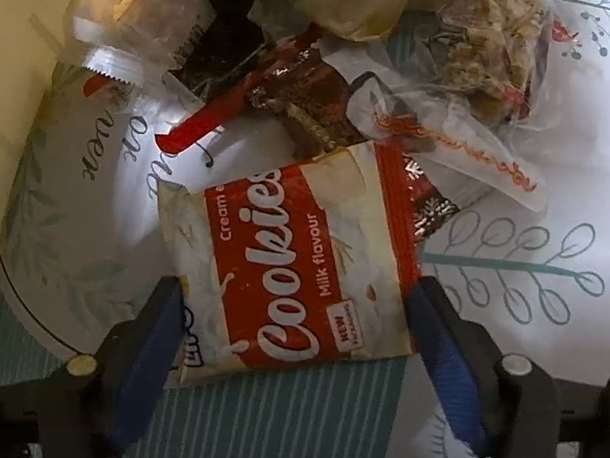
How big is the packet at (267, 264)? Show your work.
Physical size ≈ 7.3 cm
Endpoints: (178, 276), (413, 245)
Size in pixels = √((413 − 178)² + (276 − 245)²) = 237 px
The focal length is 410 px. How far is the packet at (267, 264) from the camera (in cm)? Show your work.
Distance from the camera = focal length × physical size / size in pixels = 410 × 7.3 / 237 = 12.6 cm
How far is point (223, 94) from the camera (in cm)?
14.9
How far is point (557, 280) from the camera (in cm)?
11.9
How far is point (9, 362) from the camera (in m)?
0.135
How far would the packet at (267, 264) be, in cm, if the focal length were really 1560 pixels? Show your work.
Distance from the camera = focal length × physical size / size in pixels = 1560 × 7.3 / 237 = 48.1 cm
